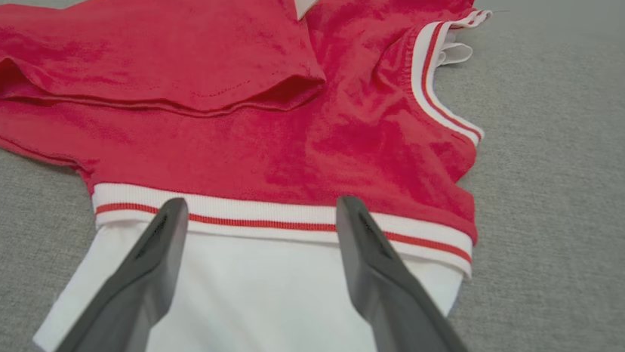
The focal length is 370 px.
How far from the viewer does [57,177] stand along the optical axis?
161mm

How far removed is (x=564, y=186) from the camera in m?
0.20

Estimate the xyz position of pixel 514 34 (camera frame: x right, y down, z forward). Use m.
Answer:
(0.170, -0.121, 0.332)

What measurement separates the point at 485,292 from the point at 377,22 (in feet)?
0.57

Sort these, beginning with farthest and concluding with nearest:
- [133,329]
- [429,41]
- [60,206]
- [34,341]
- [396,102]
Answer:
[429,41] → [396,102] → [60,206] → [34,341] → [133,329]

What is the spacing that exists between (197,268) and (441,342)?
0.321 ft

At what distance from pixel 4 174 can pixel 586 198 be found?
11.08 inches

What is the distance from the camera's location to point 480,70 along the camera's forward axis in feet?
0.90

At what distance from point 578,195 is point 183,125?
0.654 feet

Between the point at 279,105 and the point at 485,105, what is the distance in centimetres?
13.2

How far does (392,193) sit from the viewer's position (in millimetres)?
168

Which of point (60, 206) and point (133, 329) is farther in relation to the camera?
point (60, 206)

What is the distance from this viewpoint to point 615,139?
0.24 meters

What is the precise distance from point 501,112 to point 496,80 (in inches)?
1.56

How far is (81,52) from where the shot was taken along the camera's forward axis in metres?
0.19

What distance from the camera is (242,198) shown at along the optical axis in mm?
160

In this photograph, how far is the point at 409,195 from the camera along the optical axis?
171 millimetres

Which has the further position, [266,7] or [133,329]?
[266,7]

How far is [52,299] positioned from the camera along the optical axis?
13.1 cm

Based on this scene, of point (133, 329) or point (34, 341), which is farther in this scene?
point (34, 341)

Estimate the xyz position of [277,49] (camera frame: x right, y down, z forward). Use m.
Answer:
(-0.019, -0.070, 0.202)

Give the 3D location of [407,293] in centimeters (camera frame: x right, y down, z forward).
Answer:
(1.8, 2.2, 7.6)

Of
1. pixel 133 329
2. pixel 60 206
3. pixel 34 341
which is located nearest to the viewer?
pixel 133 329
